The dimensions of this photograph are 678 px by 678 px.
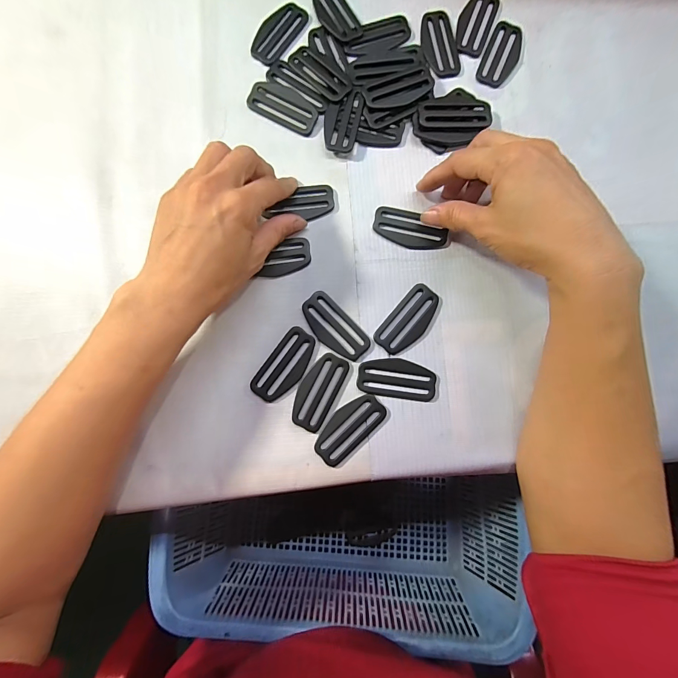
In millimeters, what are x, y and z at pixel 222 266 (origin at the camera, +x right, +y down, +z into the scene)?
(-72, -45, 210)

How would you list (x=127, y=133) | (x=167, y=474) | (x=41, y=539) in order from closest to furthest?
(x=41, y=539) → (x=167, y=474) → (x=127, y=133)

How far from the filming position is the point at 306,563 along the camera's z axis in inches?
15.83

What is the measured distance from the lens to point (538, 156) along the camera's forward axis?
19.1 centimetres

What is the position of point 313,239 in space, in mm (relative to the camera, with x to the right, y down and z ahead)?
(-20, -80, 271)

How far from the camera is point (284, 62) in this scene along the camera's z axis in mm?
286

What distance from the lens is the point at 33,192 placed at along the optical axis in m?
0.272

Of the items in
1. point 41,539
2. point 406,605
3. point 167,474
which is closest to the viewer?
point 41,539

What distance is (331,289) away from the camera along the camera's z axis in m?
0.266

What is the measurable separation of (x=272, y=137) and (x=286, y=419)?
23.1 cm

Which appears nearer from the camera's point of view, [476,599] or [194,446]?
[194,446]

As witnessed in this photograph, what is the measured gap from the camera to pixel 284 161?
281 mm

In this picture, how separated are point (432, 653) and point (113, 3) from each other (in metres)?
0.631

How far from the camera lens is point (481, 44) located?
0.958 ft

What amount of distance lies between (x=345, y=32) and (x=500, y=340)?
0.288 meters

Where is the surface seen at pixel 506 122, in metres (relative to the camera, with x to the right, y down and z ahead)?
(0.141, -0.182, 0.284)

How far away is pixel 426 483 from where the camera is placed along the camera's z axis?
424mm

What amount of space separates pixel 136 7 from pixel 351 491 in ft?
1.756

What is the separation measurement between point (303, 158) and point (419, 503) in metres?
0.401

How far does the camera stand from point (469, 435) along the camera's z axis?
0.258m

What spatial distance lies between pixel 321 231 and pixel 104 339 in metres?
0.167

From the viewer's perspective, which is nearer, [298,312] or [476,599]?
[298,312]

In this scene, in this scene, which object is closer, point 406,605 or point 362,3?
point 362,3
